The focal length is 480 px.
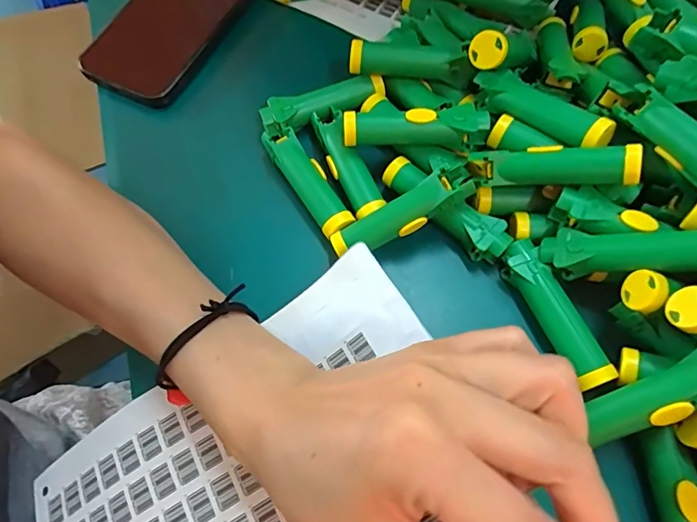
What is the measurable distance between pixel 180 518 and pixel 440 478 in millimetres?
150

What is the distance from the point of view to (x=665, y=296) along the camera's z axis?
8.62 inches

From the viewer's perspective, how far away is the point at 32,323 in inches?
21.96

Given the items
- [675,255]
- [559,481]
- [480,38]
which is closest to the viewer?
[559,481]

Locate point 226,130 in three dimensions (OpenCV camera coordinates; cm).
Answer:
(-9.6, -10.2, 37.1)

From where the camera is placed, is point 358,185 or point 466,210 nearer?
point 466,210

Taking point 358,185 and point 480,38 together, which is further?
point 358,185

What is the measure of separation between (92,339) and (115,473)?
391mm

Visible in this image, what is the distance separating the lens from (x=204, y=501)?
0.23 m

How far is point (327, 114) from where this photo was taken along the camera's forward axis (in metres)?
0.31

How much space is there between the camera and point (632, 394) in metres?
0.22

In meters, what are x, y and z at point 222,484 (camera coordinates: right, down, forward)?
(-0.060, 0.107, 0.227)

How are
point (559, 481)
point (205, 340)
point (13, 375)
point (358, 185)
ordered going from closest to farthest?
point (559, 481), point (205, 340), point (358, 185), point (13, 375)

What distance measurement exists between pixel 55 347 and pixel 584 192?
58.7 cm

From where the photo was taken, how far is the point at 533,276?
25.4 centimetres

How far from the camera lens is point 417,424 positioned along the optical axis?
0.14 m

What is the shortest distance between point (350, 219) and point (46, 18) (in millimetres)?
711

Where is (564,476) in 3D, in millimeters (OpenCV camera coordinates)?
(64, 64, 146)

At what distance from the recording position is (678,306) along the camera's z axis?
21.3cm

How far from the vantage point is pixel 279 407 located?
0.613ft

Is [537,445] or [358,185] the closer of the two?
[537,445]

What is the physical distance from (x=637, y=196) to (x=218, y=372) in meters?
0.22

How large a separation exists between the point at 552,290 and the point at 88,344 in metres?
0.54
